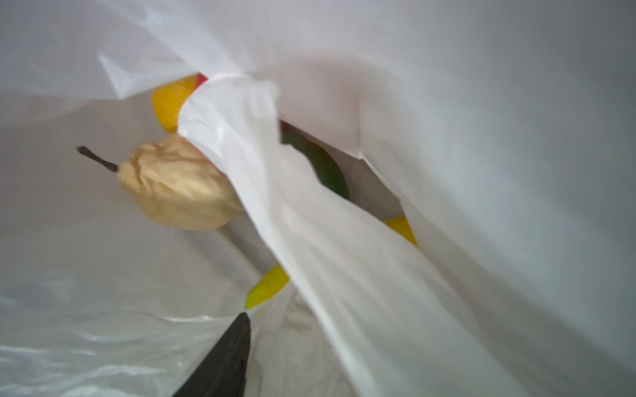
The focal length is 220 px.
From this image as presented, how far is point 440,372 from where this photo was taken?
0.089 metres

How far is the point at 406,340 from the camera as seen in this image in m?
0.090

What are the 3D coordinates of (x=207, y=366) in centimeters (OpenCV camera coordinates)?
(-3.3, 4.6, 6.6)

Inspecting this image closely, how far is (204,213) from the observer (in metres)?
0.151

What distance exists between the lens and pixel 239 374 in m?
0.081

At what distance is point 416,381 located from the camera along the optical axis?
0.202 feet

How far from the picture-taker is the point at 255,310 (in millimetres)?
151

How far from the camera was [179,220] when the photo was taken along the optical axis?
0.154 metres

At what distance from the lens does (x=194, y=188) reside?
0.448 feet

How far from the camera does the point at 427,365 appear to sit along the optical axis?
0.295 ft

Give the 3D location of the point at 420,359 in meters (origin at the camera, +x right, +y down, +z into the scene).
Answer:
(0.040, 0.059, 0.090)
